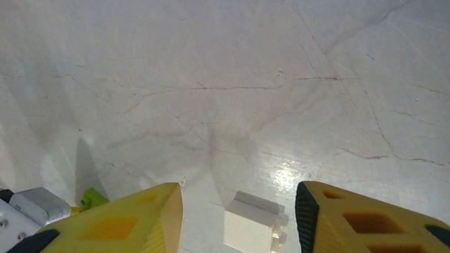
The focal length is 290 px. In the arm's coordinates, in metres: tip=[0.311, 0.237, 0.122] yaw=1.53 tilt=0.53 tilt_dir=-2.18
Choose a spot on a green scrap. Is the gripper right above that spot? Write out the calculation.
Green scrap: at (93, 197)
Going straight down, the gripper lands at: (313, 114)
Gap right in the image ~ -0.232 m
Gap up in the image ~ -0.121 m
Image right, in the arm's axes = (cos(yaw), sin(yaw)) = (cos(1.53), sin(1.53)) = (0.041, 0.999)
Image up, in the arm's axes = (-sin(yaw), cos(yaw)) = (-0.999, 0.041)
Move = gap right * image right + gap up * image up = -0.232 * (0.041, 0.999) + (-0.121) * (-0.999, 0.041) = (0.111, -0.237) m
New position = tip + move = (0.311, 0.237) + (0.111, -0.237) = (0.422, 0.000) m
Length of the move = sqrt(0.111**2 + (-0.237)**2) = 0.262 m
Lined up (within 0.02 m)? 0.262 >= 0.02, so no
